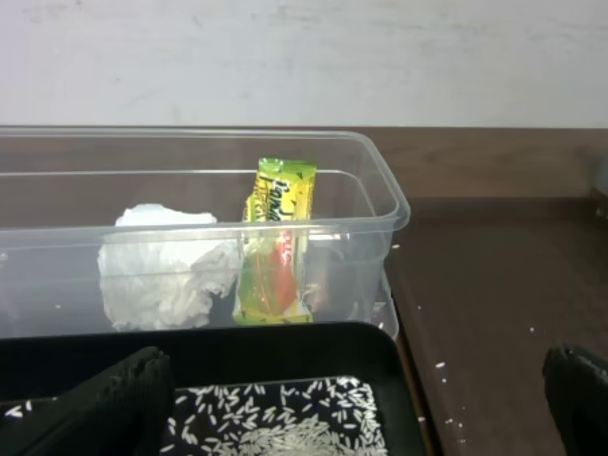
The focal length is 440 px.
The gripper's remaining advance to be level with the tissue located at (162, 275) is 5.0 inches.
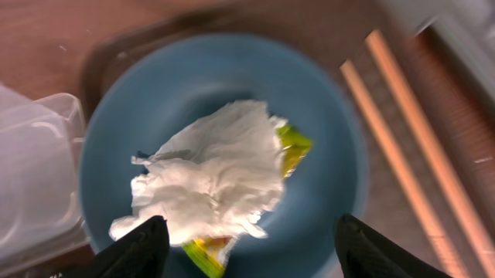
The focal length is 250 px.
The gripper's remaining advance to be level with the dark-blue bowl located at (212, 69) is 5.9 inches.
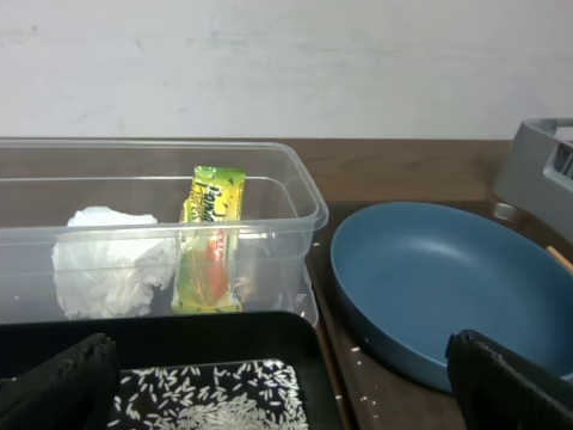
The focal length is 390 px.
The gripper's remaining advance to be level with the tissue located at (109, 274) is 5.1 inches.
